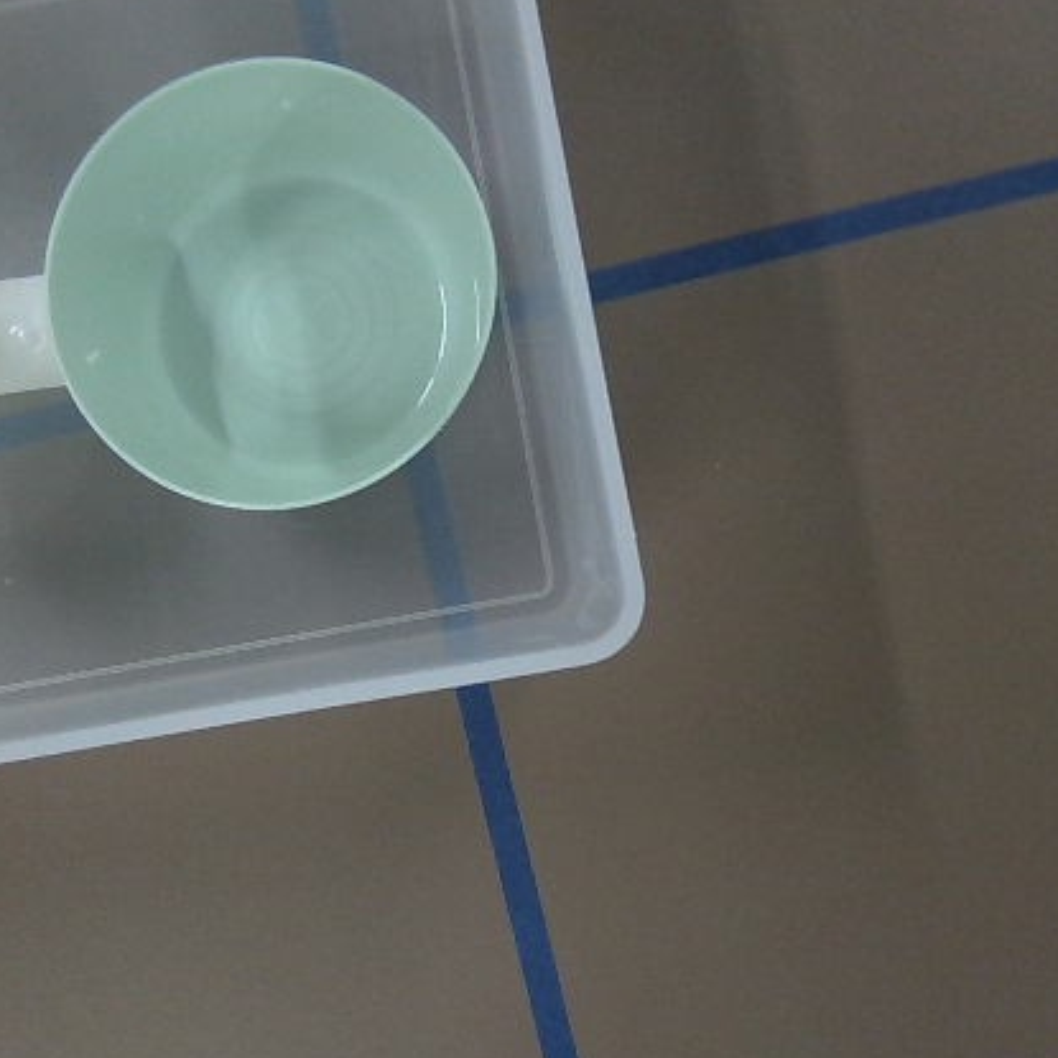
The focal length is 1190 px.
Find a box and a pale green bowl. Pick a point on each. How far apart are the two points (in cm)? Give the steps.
Box: at (11, 600), depth: about 35.1 cm
Pale green bowl: at (274, 263), depth: about 34.9 cm
Gap in the image plane: about 12.6 cm
Depth gap = 35.1 - 34.9 = 0.2 cm
Total distance = sqrt(gap in the image plane^2 + depth gap^2) = sqrt(12.6^2 + 0.2^2) = 12.6 cm
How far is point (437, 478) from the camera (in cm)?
35.0
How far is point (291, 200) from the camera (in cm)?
34.8
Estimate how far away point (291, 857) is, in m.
0.350
